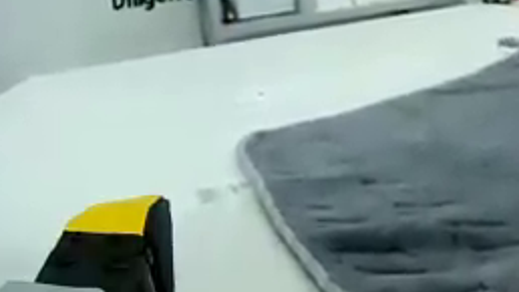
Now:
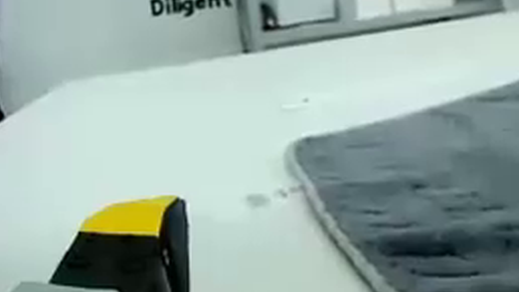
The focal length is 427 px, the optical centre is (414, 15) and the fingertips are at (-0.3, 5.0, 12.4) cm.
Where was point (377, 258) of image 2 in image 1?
[322, 255]
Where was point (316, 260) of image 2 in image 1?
[265, 257]
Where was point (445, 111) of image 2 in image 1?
[399, 105]
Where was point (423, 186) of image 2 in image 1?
[373, 181]
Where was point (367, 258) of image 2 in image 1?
[313, 255]
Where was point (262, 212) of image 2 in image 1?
[212, 207]
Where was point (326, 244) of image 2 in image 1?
[274, 240]
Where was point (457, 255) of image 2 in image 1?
[404, 251]
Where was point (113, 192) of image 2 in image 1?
[85, 191]
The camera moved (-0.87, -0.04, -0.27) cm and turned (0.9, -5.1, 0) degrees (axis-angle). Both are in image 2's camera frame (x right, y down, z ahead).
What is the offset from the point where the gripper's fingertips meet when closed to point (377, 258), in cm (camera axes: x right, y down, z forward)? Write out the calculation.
In image 1: (322, 255)
Lens distortion: too large to triangulate
Depth by eye ≈ 16.8 cm
Right of the camera ≈ -1.6 cm
Down from the camera ≈ 10.8 cm
From the fingertips = (right, down, depth) - fingertips = (-1.6, 10.8, 16.8) - (-0.3, 5.0, 12.4) = (-1.3, 5.8, 4.4) cm
Would closing now pinch that exact spot? no
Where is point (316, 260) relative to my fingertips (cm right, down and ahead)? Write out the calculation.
In image 1: (265, 257)
Lens distortion: too large to triangulate
Depth by eye ≈ 17.3 cm
Right of the camera ≈ -4.6 cm
Down from the camera ≈ 11.5 cm
From the fingertips = (right, down, depth) - fingertips = (-4.6, 11.5, 17.3) - (-0.3, 5.0, 12.4) = (-4.3, 6.5, 4.9) cm
Would closing now pinch that exact spot? no
